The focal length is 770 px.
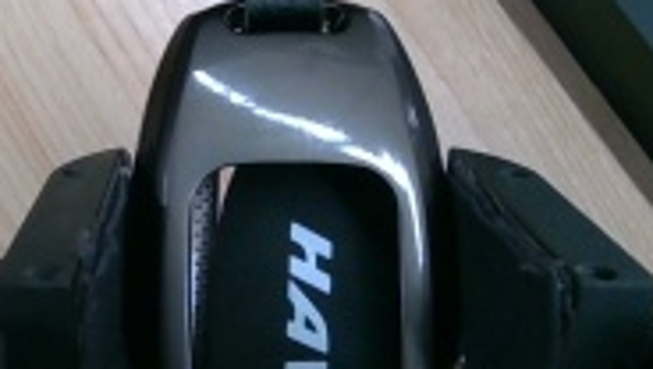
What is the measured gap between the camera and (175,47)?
99 millimetres

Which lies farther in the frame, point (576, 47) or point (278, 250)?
point (576, 47)

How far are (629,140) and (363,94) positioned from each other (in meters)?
0.146

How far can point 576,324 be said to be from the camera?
7.3 cm

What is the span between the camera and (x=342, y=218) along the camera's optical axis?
0.090 m

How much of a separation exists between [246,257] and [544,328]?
0.032 m

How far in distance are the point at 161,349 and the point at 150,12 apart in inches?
5.59

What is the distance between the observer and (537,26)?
0.221 m

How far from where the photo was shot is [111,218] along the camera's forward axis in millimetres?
85

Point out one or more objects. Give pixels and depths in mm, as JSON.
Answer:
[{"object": "glossy black car key fob", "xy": [289, 274], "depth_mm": 88}, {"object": "tray wall", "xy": [608, 76], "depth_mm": 213}]

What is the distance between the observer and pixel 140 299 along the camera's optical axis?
0.088m

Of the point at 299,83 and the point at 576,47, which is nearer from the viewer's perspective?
the point at 299,83

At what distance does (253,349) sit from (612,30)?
15.0cm

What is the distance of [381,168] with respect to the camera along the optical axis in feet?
0.296

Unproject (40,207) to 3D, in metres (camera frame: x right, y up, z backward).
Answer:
(-0.032, -0.003, -0.082)

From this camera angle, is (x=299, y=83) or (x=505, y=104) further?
(x=505, y=104)

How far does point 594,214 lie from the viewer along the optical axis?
214 mm

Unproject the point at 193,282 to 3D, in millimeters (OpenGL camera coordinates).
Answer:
(-15, -11, -88)
